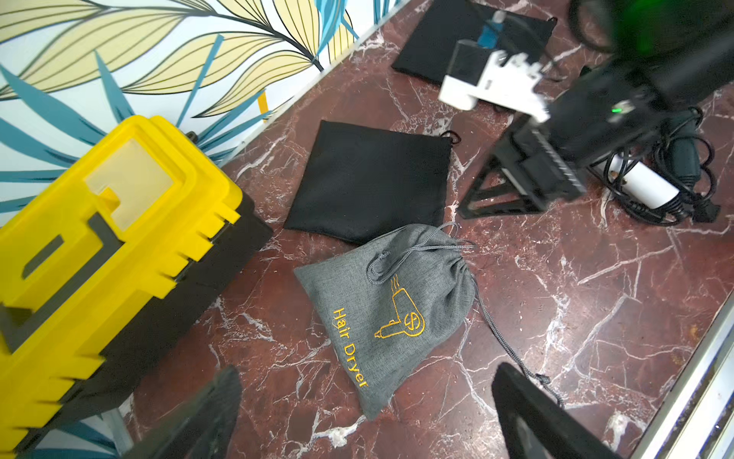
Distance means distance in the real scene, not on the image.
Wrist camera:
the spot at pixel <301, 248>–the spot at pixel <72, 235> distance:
25.6 cm
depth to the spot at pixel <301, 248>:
42.6 cm
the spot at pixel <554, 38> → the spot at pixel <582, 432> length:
66.8 cm
